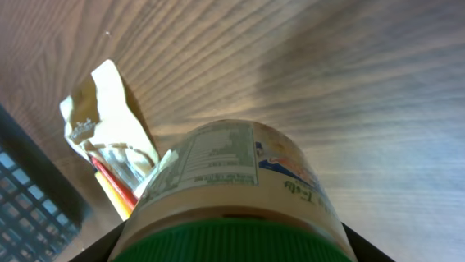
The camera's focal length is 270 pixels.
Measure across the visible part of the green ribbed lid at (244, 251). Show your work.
Physical size: about 5.0 cm
Edge pixels: (123, 252), (340, 251)
Size in the image = sqrt((340 - 123)^2 + (252 - 251)^2) = 217 px
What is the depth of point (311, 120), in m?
0.168
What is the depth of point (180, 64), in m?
0.198
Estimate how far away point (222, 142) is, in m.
0.087
